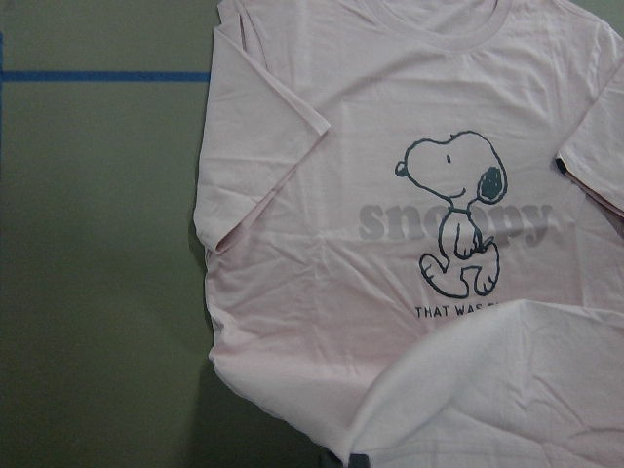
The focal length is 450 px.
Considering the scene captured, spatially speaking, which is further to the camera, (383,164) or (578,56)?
(578,56)

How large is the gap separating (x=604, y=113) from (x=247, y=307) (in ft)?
1.476

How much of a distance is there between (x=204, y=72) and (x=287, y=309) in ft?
0.796

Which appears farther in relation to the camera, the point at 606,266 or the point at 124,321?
the point at 606,266

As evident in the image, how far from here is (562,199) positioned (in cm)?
48.4

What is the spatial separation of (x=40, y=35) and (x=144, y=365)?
1.053ft

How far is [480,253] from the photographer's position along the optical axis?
18.12 inches

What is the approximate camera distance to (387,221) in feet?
1.476

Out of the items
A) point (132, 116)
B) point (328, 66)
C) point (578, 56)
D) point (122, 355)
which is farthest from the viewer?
point (578, 56)

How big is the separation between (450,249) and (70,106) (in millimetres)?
388

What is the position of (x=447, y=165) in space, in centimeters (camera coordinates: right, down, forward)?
(13.9, -7.4, 46.9)

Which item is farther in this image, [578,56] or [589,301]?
[578,56]

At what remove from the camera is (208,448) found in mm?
394

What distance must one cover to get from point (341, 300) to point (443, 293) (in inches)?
4.05

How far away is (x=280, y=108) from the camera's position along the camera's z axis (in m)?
0.447

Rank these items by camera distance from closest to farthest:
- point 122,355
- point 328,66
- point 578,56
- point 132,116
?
point 122,355, point 132,116, point 328,66, point 578,56

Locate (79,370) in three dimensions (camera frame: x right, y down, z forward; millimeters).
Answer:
(-199, 114, 387)

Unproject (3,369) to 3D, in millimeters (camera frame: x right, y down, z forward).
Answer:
(-259, 111, 377)

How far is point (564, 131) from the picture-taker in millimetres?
497

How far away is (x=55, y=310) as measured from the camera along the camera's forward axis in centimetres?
39.0

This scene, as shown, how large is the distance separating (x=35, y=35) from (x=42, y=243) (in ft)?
0.646

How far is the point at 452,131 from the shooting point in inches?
18.70

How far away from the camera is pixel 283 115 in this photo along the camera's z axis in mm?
446
